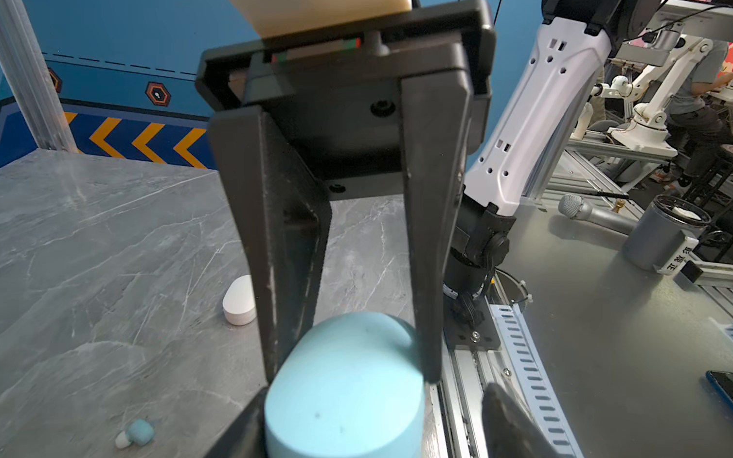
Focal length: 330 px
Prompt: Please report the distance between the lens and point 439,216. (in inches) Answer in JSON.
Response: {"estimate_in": 4}

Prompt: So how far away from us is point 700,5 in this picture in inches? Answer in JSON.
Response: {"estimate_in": 23}

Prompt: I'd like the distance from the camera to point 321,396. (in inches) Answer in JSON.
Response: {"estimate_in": 3}

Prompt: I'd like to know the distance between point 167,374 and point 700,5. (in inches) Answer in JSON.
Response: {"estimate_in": 41}

